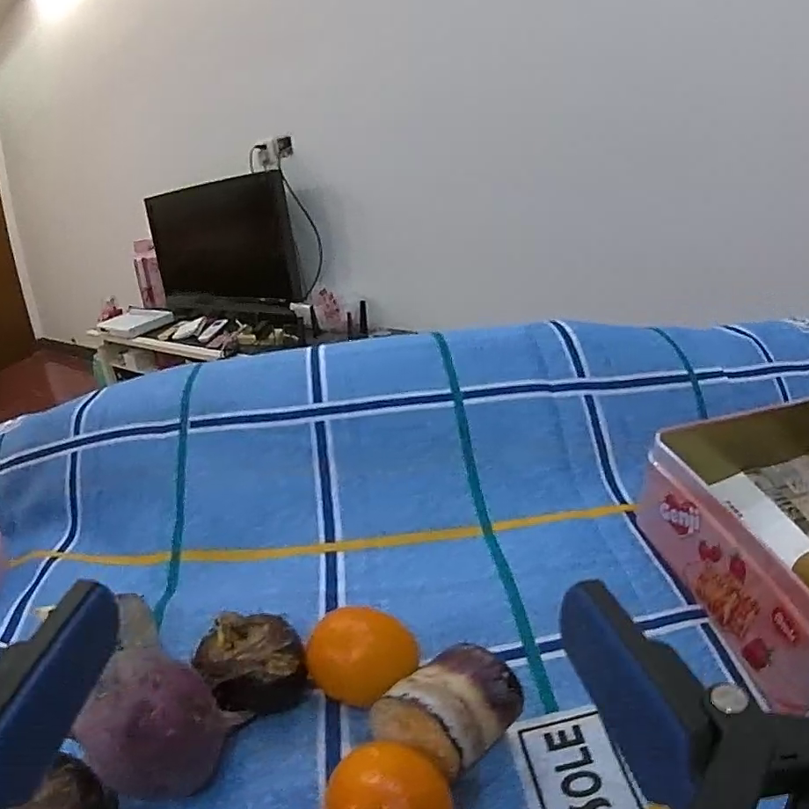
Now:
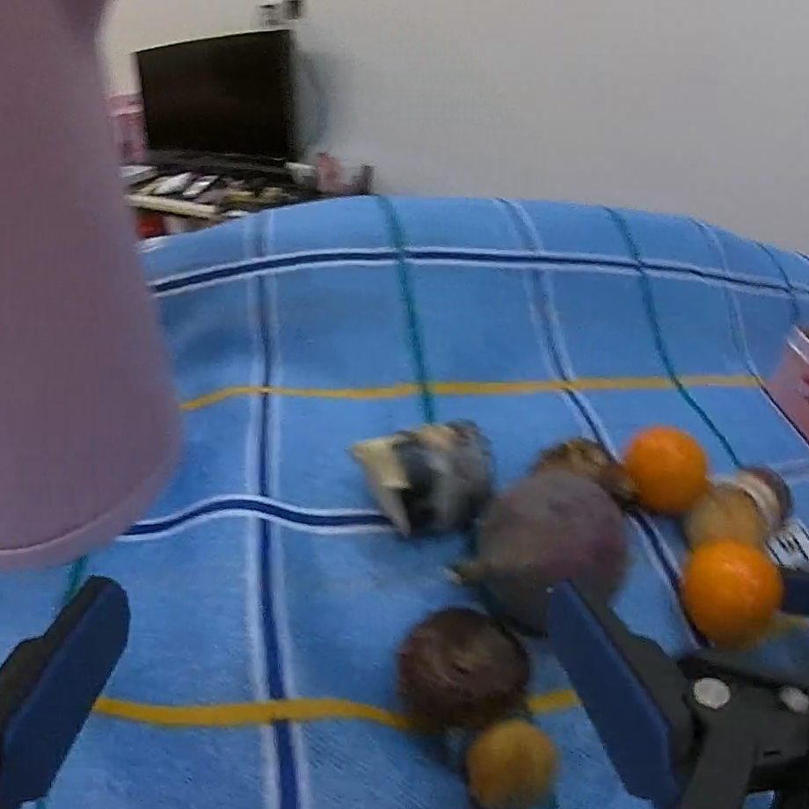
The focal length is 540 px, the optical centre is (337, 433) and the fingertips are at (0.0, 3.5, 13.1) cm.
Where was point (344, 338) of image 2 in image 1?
[130, 507]
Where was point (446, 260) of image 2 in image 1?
[222, 426]
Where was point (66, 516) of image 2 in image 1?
out of view
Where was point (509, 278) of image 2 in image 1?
[285, 437]
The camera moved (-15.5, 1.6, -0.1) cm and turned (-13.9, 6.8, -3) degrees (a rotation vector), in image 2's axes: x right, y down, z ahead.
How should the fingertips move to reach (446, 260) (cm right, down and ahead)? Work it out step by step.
In image 1: (222, 426)
Lens distortion: small
Corrected for the turn = (222, 426) rotated by (13.9, -6.8, 3) degrees = (151, 281)
Disparity in x = 151 − 446 = -295 px
Pixels from centre = 151 − 337 = -186 px
Depth = (focal length × move right − pixels from centre × move ahead) ÷ disparity = (540 × (-15.5) − (-186) × (-0.1)) ÷ (-295) = (-8370 − 18.6) ÷ (-295) = -8388.6 ÷ (-295) = 28.4 cm
Right of the camera ≈ 6.0 cm
Down from the camera ≈ -9.6 cm
From the fingertips = (right, down, depth) − fingertips = (6.0, -9.6, 28.4) − (0.0, 3.5, 13.1) = (6.0, -13.1, 15.3) cm
Would closing now pinch that exact spot? no
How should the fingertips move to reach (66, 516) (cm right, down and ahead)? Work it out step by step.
In image 1: out of view, so can't triangulate
Depth ≈ 18.1 cm
Right of the camera ≈ -10.1 cm
Down from the camera ≈ 3.1 cm
From the fingertips = (right, down, depth) − fingertips = (-10.1, 3.1, 18.1) − (0.0, 3.5, 13.1) = (-10.1, -0.4, 5.0) cm
Would closing now pinch that exact spot? no
